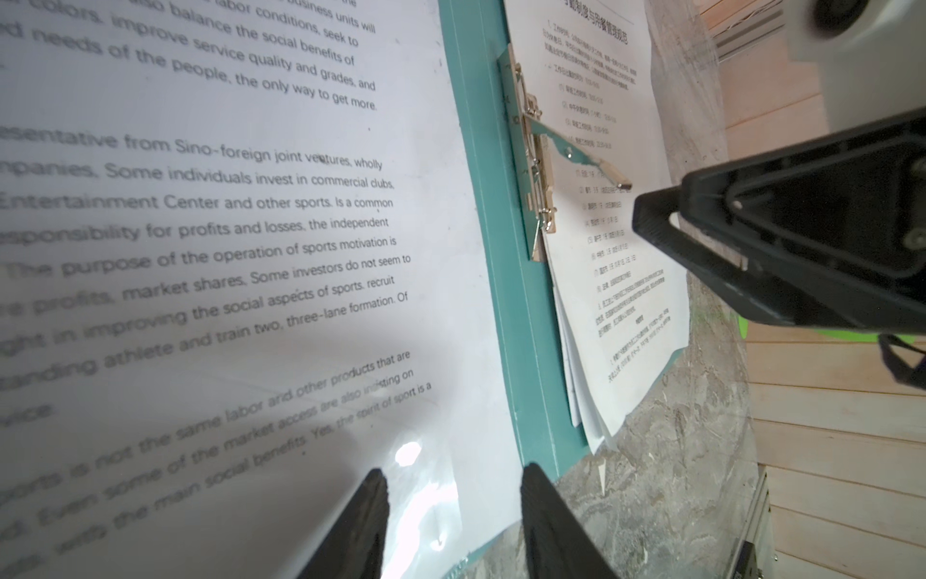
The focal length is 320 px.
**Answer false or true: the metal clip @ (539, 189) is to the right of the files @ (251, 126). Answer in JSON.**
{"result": "true"}

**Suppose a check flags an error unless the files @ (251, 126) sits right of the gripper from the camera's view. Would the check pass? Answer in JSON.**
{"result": "no"}

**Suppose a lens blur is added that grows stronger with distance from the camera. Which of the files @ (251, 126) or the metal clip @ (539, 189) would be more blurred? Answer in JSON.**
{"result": "the metal clip"}

